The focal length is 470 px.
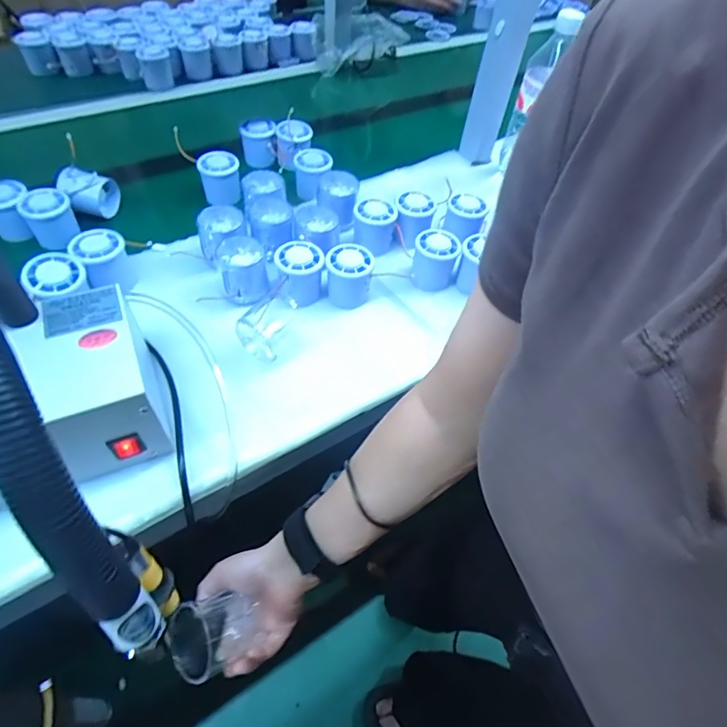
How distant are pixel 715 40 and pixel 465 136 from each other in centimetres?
69.9

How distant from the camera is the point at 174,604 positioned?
1.038ft

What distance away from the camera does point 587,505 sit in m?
0.165

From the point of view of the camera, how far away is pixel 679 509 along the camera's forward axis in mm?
140

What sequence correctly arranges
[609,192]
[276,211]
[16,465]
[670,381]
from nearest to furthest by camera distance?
[670,381], [609,192], [16,465], [276,211]

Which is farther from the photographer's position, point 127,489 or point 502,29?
point 502,29

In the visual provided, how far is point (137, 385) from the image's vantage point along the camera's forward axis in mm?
420

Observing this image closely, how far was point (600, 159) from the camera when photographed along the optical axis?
15.9 centimetres

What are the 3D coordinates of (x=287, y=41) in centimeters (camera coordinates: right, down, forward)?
(-16.0, -67.9, 98.0)

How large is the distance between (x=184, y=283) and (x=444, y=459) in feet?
1.301

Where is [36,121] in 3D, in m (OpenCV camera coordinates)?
(-0.547, -0.404, 0.778)

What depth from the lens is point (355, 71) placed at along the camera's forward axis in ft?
3.325

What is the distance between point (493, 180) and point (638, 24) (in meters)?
0.674

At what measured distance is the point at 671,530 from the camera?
0.466 ft

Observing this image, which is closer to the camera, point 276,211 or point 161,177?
point 276,211

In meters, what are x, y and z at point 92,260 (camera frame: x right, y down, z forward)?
(-0.293, -0.111, 0.503)

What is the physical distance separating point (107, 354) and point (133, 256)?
0.221m

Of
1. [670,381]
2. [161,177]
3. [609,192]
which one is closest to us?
[670,381]

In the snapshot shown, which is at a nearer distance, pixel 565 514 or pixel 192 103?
pixel 565 514

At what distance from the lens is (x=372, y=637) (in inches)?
40.43

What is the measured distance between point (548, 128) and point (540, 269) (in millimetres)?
54

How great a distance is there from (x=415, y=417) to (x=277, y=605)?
0.684ft

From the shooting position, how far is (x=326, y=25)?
3.207 ft
